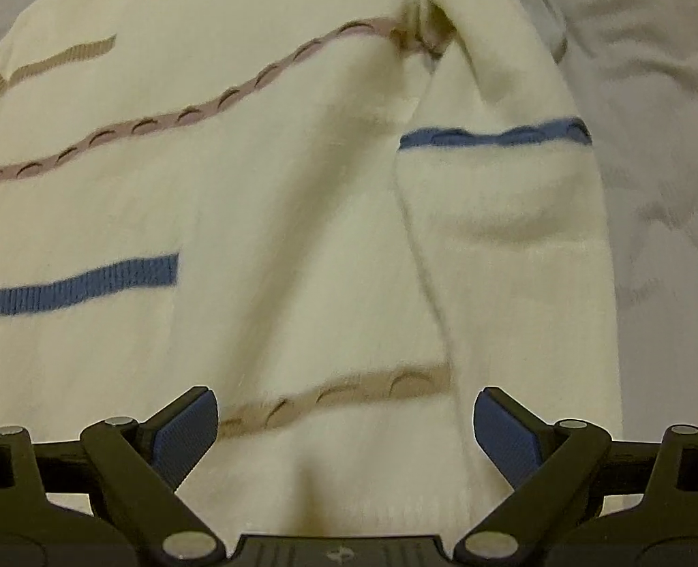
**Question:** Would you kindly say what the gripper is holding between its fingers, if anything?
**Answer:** Nothing; it's open and empty

**Question:** Length of the straight line joining point (279,391) and the cream knit sweater at (244,202)? Measure in mm.
**Answer:** 111 mm

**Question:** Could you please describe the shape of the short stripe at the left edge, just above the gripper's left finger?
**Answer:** It is a long, narrow band with a straight, squared-off right end.

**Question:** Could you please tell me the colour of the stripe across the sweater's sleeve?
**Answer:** Blue

